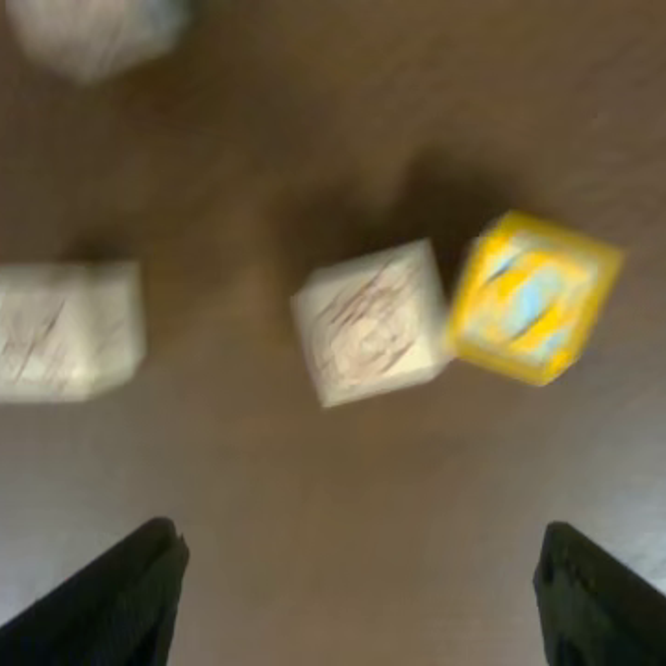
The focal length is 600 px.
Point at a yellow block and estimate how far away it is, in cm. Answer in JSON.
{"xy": [539, 274], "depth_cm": 14.3}
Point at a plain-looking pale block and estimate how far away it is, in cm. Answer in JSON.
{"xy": [61, 339], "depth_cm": 16.0}
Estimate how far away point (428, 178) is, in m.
0.174
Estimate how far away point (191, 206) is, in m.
0.183
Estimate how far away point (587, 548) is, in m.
0.081
